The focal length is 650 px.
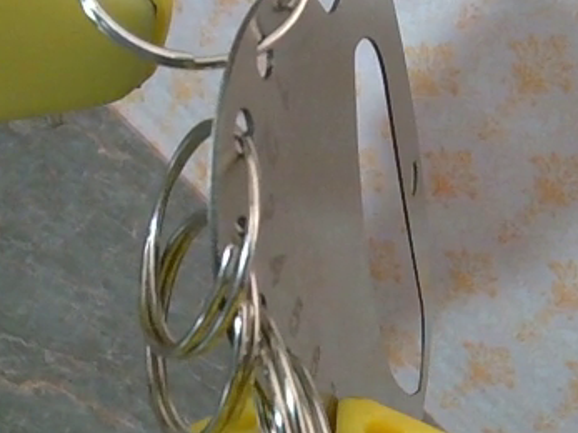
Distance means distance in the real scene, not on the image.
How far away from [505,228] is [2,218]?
17.76 inches

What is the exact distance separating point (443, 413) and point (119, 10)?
0.655 m

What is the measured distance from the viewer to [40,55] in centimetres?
7.4

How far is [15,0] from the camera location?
6.8cm

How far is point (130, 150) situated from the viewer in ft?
2.444

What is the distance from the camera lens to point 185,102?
721 mm

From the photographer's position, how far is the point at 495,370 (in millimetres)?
612

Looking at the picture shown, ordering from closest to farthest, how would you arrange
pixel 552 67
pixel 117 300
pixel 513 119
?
pixel 552 67 < pixel 513 119 < pixel 117 300

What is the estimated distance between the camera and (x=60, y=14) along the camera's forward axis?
71mm

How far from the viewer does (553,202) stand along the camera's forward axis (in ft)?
1.724

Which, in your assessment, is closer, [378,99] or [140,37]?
[140,37]

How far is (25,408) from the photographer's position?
50.4 cm

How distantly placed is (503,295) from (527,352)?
5.8 cm

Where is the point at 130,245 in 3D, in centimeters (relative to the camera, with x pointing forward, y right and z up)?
(65.3, -15.4, -2.8)

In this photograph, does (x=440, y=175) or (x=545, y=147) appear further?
(x=440, y=175)

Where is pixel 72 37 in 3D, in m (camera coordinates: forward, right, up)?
(0.074, -0.024, 0.020)

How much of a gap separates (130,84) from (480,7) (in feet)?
1.581

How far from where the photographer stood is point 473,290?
1.954 ft

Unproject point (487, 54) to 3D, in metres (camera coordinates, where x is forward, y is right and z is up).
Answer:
(0.515, 0.162, 0.132)

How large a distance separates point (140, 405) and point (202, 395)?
0.180 feet

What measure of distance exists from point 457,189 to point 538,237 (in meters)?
0.081

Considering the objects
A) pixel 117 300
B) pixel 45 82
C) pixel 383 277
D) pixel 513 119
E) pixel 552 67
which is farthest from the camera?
pixel 383 277

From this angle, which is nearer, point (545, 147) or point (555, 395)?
point (545, 147)
